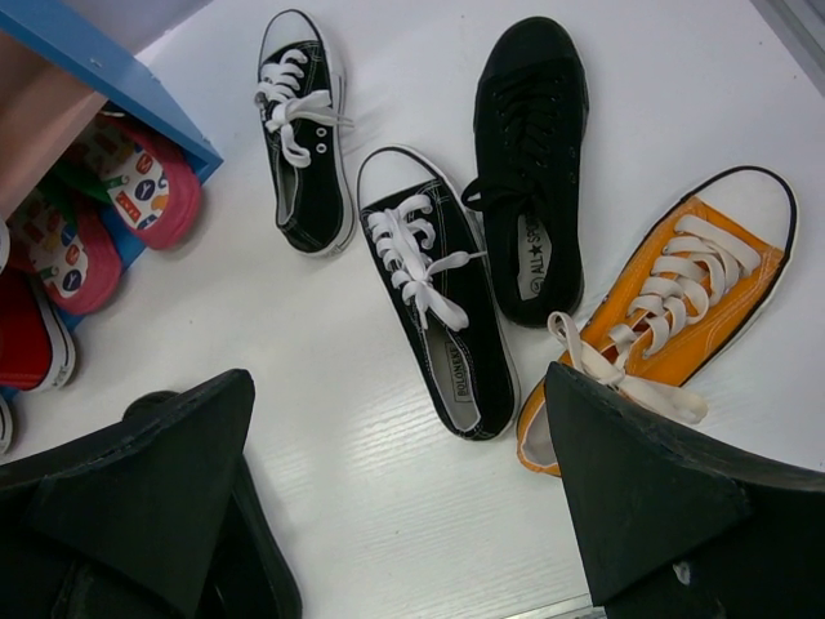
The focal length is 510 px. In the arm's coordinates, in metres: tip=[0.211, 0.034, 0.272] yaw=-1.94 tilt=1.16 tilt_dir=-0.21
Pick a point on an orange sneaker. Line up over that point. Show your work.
Orange sneaker: pixel (670, 310)
Going straight down, the gripper lands at: (519, 415)
Offset right in the image ~ 0.098 m
Offset up in the image ~ 0.057 m
Image right, in the arm's axes = (cos(yaw), sin(yaw)) = (cos(-1.94), sin(-1.94)) = (-0.361, -0.933)
Image up, in the arm's axes = (-sin(yaw), cos(yaw)) = (0.933, -0.361)
Move = offset right * image right + offset up * image up = 0.098 * (-0.361, -0.933) + 0.057 * (0.933, -0.361) = (0.018, -0.112) m
Goal = tip + move = (0.211, 0.034) + (0.018, -0.112) = (0.229, -0.078) m
Length of the move = sqrt(0.018**2 + (-0.112)**2) = 0.113 m
Already lined up (within 0.02 m)? 0.113 >= 0.02, so no
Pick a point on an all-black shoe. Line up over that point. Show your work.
All-black shoe: pixel (529, 168)
Going straight down, the gripper lands at: (519, 415)
Offset right in the image ~ 0.024 m
Offset up in the image ~ 0.157 m
Image right, in the arm's axes = (cos(yaw), sin(yaw)) = (cos(-1.94), sin(-1.94)) = (-0.361, -0.933)
Image up, in the arm's axes = (-sin(yaw), cos(yaw)) = (0.933, -0.361)
Move = offset right * image right + offset up * image up = 0.024 * (-0.361, -0.933) + 0.157 * (0.933, -0.361) = (0.138, -0.079) m
Goal = tip + move = (0.211, 0.034) + (0.138, -0.079) = (0.349, -0.045) m
Length of the move = sqrt(0.138**2 + (-0.079)**2) = 0.159 m
Already lined up (within 0.02 m)? 0.159 >= 0.02, so no
